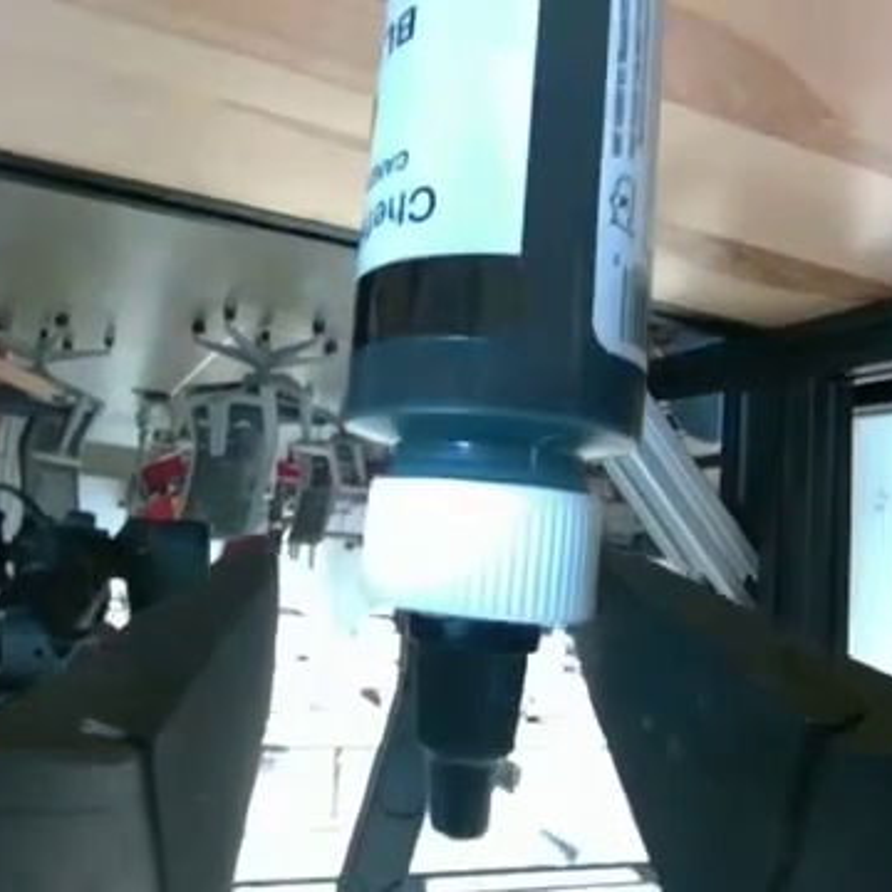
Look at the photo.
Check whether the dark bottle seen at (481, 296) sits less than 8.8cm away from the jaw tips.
yes

